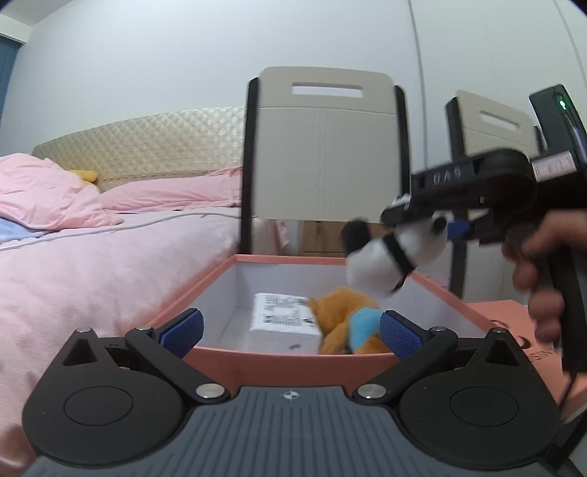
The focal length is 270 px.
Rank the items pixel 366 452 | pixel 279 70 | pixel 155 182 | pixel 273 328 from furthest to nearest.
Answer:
pixel 155 182 > pixel 279 70 > pixel 273 328 > pixel 366 452

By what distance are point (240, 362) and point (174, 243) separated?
0.778 feet

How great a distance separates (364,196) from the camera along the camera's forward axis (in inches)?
20.49

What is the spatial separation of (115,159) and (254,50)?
0.971m

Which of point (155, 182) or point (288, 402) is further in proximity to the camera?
point (155, 182)

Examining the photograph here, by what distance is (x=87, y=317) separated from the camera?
6.01 inches

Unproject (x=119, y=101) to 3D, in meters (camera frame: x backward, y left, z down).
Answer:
(-1.257, 1.048, -0.884)

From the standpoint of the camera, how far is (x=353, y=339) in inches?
12.69

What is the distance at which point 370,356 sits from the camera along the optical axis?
0.166 metres

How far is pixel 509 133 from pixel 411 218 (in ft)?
1.884

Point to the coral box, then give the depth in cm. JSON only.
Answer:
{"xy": [279, 361], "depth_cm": 16.4}

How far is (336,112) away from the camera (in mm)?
510

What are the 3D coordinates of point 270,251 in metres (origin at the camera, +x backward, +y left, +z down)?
(-0.923, 0.071, 0.019)

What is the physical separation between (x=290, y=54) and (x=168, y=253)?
1.410 metres

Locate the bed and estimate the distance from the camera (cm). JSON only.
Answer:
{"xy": [92, 264], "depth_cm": 21.2}

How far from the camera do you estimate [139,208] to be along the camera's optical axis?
0.871 m

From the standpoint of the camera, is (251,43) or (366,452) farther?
(251,43)

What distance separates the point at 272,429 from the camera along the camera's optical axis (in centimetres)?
4.5

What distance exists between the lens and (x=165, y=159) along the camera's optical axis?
1.230 meters
